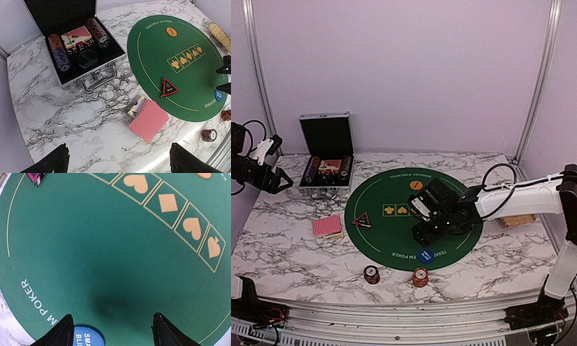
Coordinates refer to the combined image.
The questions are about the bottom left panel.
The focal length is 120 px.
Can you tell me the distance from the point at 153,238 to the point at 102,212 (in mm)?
62

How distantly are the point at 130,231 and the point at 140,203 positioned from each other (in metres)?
0.038

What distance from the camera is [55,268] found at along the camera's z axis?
0.123 meters

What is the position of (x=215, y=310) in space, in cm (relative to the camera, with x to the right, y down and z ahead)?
(15.5, 7.9, 13.0)

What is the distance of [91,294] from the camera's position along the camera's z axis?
12.3cm

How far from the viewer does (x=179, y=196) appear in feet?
0.440

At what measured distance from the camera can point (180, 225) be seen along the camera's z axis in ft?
0.433

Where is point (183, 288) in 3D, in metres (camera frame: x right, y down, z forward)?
(0.084, 0.035, 0.129)

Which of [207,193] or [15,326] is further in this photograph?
[207,193]

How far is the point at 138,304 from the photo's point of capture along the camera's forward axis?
0.411 feet

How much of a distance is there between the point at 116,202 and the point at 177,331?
13.3cm

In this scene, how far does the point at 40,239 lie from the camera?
4.84 inches

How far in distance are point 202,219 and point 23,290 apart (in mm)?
249

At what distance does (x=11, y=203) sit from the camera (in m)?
0.123

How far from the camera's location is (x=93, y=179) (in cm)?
12.9
